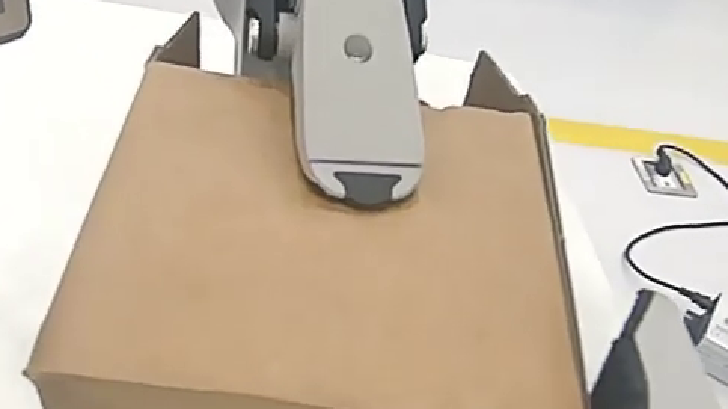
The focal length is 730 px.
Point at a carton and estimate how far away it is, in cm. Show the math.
Location: (306, 269)
Edges: (50, 310), (579, 376)
Size in pixels = sqrt((579 - 50)^2 + (376 - 310)^2) = 533 px
Real size: about 8.0 cm
Distance from the camera = focal length * real size / size in pixels = 730 * 8.0 / 533 = 11.0 cm
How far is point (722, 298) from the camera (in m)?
1.283
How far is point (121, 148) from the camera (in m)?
0.130
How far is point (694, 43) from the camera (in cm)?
210.3
